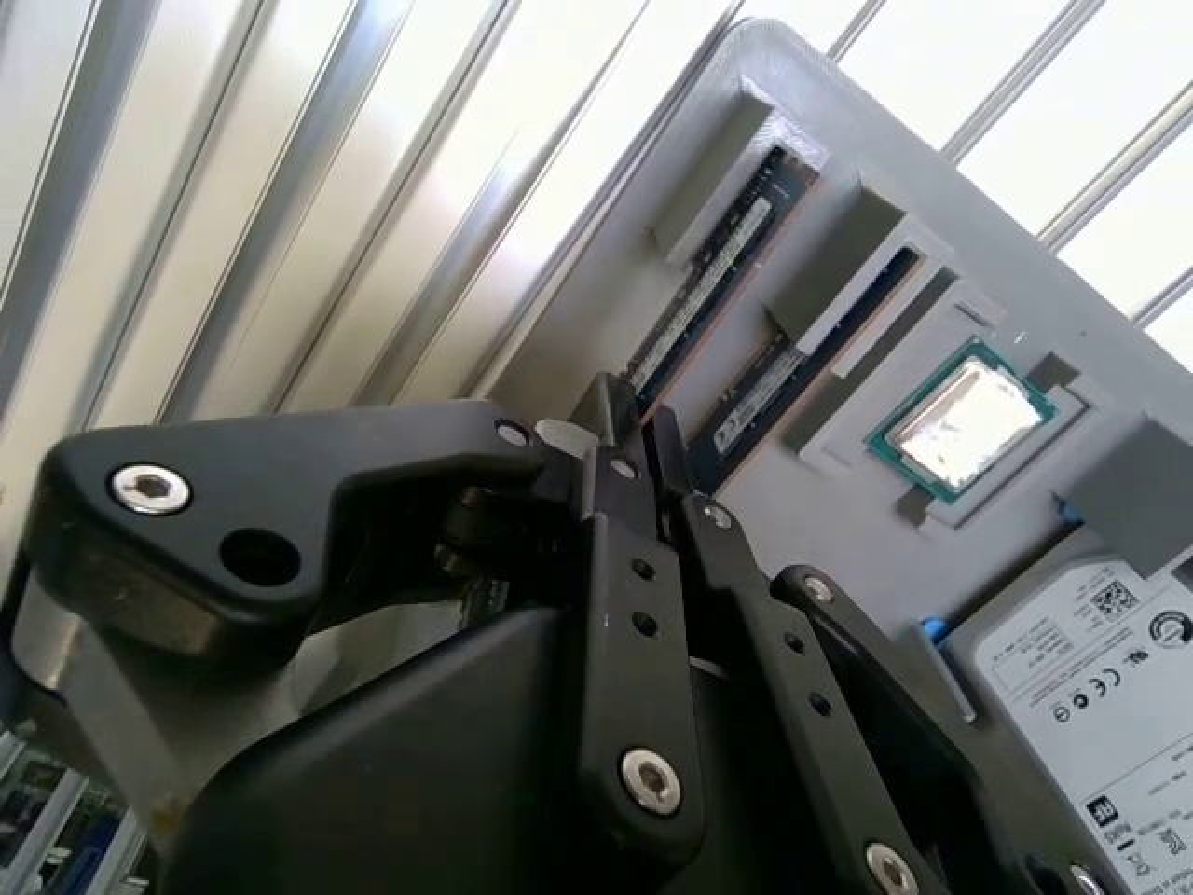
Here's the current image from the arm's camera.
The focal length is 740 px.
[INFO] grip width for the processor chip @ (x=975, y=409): 3.6 centimeters
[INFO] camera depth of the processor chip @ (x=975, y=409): 18.7 centimeters
